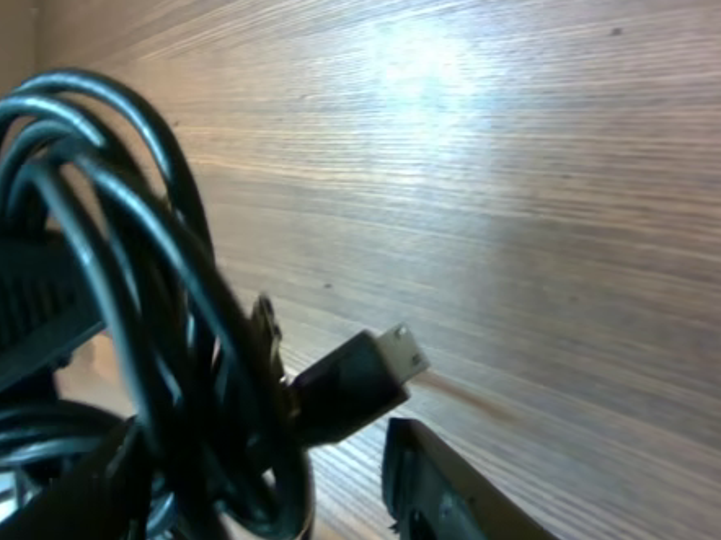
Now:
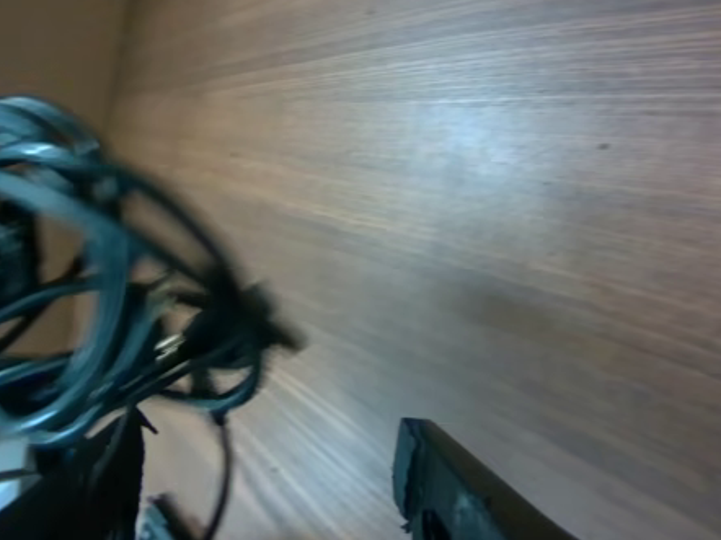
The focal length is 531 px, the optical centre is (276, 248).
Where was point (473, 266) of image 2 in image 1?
[472, 207]
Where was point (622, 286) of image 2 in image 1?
[663, 202]
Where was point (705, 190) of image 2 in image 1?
out of view
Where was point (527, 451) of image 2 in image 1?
[568, 415]
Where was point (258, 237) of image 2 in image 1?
[218, 211]
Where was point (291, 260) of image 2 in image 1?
[258, 231]
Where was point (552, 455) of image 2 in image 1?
[599, 417]
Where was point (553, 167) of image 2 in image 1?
[555, 69]
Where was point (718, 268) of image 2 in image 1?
out of view
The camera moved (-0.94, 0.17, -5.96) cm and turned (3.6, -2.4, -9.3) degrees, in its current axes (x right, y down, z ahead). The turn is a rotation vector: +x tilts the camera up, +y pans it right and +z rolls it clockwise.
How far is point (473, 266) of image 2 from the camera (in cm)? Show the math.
In image 1: (472, 207)
Lens distortion: small
With the camera's turn undone = (472, 207) rotated by (-3.6, 2.4, 9.3) degrees = (499, 274)
Shift in x = 499 - 473 = 26 px
Pixels from centre = 499 - 276 = 223 px
Depth = (focal length * move right - pixels from centre * move ahead) / shift = (531 * (-0.94) - 223 * (-5.96)) / 26 = (-499.14 - (-1329.08)) / 26 = 829.94 / 26 = 31.9 cm
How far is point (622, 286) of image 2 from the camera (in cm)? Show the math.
In image 1: (663, 202)
Lens distortion: small
With the camera's turn undone = (663, 202) rotated by (-3.6, 2.4, 9.3) degrees = (698, 301)
Shift in x = 698 - 622 = 76 px
Pixels from centre = 698 - 276 = 422 px
Depth = (focal length * move right - pixels from centre * move ahead) / shift = (531 * (-0.94) - 422 * (-5.96)) / 76 = (-499.14 - (-2515.12)) / 76 = 2015.98 / 76 = 26.5 cm
